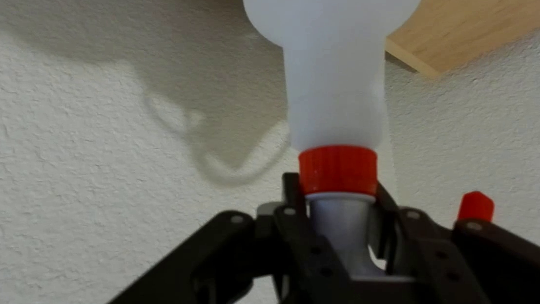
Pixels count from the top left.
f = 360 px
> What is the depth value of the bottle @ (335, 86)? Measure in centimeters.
Roughly 15 cm.
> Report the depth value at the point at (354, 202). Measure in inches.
Roughly 6 in.
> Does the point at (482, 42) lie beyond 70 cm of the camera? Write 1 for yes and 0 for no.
0
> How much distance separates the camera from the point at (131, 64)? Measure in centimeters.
Roughly 40 cm.
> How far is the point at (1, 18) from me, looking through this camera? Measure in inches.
Roughly 13 in.
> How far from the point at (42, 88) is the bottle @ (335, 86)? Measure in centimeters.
Roughly 30 cm.
